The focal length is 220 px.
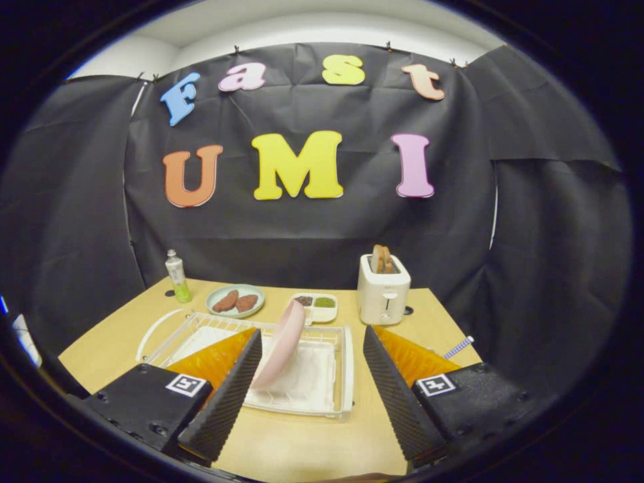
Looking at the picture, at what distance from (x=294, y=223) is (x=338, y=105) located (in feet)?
1.961

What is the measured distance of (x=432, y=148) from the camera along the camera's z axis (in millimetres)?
741

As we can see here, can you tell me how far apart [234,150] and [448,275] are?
1.114 meters

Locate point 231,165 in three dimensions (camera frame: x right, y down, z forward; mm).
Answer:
(-355, -350, 757)

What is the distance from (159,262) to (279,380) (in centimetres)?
89.8

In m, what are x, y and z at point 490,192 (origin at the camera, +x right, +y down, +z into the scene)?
(0.795, -0.268, 0.756)

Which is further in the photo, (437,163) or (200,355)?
(437,163)

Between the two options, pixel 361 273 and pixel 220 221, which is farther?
pixel 220 221

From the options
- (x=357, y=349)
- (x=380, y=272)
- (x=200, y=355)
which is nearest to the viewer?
(x=200, y=355)

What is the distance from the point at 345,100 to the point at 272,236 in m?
0.726

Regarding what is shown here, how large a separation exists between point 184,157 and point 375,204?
0.837 m

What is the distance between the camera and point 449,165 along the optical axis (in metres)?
0.760

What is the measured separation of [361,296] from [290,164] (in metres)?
0.596

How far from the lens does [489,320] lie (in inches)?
27.32

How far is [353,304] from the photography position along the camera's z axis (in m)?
0.703

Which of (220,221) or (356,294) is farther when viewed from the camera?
(220,221)

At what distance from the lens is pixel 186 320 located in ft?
1.377

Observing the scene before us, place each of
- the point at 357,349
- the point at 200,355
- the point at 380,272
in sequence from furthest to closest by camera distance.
1. the point at 380,272
2. the point at 357,349
3. the point at 200,355

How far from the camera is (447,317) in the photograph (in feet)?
1.875

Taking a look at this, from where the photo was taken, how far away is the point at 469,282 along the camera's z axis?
2.854 feet

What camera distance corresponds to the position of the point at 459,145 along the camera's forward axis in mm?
730

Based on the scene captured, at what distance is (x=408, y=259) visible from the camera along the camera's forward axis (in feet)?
2.834

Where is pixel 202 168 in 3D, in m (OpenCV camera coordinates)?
(-0.489, -0.354, 0.748)
